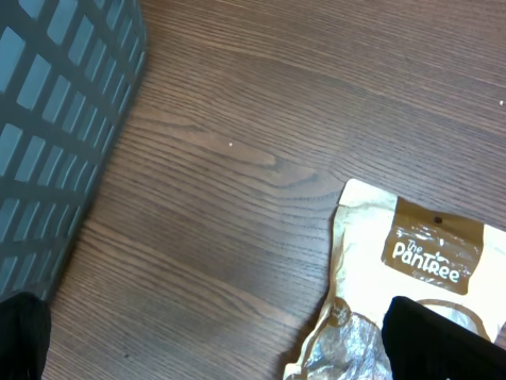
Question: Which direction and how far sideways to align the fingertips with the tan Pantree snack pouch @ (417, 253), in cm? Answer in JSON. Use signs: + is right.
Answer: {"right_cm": 16.6}

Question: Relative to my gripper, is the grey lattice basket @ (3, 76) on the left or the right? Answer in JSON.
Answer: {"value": "left"}

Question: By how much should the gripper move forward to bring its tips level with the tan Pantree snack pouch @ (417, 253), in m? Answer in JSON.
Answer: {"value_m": 0.154}

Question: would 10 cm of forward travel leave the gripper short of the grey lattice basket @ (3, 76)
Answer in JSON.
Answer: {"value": false}

